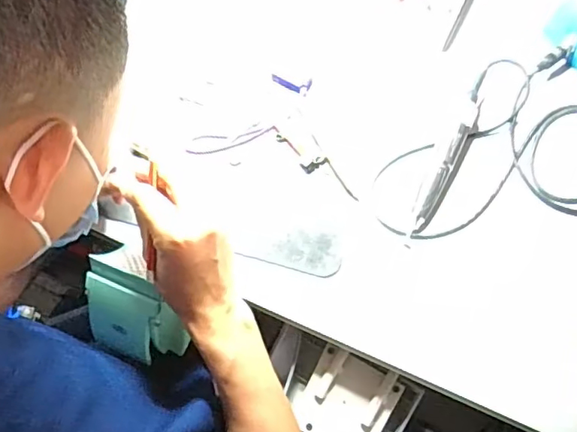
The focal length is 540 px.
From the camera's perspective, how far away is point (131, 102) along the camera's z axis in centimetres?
64.7

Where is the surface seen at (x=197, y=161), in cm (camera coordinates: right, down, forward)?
(-10.0, -5.5, 62.6)

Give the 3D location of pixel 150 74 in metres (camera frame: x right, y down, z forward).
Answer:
(-0.154, -0.152, 0.658)

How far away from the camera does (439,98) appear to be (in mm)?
623

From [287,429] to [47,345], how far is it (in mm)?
222

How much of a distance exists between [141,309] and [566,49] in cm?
54.9

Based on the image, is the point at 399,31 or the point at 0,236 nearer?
the point at 0,236

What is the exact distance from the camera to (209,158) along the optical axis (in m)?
0.628

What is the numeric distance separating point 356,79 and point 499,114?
0.546 feet

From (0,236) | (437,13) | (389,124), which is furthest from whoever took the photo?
(437,13)

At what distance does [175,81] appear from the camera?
0.661 m

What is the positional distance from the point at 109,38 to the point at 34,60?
43 millimetres

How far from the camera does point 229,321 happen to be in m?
0.481

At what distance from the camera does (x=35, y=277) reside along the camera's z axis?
27.27 inches

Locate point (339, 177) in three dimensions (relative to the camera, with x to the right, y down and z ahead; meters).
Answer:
(0.057, -0.037, 0.602)

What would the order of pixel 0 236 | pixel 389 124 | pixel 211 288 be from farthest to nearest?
1. pixel 389 124
2. pixel 211 288
3. pixel 0 236

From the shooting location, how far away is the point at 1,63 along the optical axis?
253mm

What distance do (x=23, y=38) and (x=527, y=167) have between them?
512 mm

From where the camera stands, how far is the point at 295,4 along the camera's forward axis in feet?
2.276

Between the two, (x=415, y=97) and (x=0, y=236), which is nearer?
(x=0, y=236)

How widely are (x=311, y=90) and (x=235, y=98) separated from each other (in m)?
0.087

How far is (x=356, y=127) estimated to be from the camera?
24.50 inches
